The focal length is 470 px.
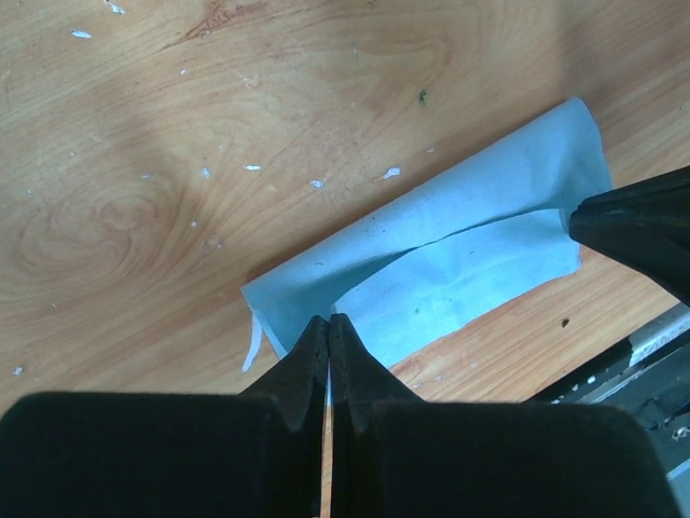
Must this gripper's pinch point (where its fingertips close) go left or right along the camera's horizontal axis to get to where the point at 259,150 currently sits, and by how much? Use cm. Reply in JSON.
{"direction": "left", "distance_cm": 2.1}

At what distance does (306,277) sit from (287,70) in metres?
0.064

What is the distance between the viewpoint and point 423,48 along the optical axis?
0.145 meters

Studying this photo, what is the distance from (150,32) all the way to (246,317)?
0.295 feet

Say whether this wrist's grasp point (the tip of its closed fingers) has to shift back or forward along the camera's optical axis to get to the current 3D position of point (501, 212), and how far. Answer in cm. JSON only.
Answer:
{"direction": "forward", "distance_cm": 2.1}

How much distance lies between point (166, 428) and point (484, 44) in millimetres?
156

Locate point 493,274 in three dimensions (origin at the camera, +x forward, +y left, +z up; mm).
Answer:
(182, -57, -6)

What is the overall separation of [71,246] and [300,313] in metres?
0.073

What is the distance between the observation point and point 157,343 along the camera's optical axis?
15.1 centimetres

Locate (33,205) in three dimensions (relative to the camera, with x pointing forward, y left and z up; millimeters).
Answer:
(124, 85, 15)

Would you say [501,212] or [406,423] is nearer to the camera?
[406,423]

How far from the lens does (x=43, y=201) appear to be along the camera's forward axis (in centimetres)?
12.5

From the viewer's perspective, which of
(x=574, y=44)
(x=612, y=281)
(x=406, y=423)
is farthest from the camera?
(x=612, y=281)

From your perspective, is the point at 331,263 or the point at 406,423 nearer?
the point at 406,423

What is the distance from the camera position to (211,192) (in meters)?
0.139

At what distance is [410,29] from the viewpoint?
0.466ft

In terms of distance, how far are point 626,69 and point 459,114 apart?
0.072 m

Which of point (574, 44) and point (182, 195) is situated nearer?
point (182, 195)

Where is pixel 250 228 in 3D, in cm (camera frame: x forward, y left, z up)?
(14.8, 3.0, 1.0)

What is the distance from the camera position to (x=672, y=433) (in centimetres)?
27.6

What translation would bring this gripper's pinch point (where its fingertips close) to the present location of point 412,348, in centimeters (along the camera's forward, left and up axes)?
(3.7, -3.1, -1.5)

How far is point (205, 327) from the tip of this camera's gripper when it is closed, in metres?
0.043

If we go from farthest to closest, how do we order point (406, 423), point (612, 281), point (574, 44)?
point (612, 281) → point (574, 44) → point (406, 423)

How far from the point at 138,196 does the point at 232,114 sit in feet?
0.118

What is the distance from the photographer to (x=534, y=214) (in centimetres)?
17.3

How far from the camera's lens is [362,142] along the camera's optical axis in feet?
0.493

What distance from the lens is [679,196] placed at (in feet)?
0.412
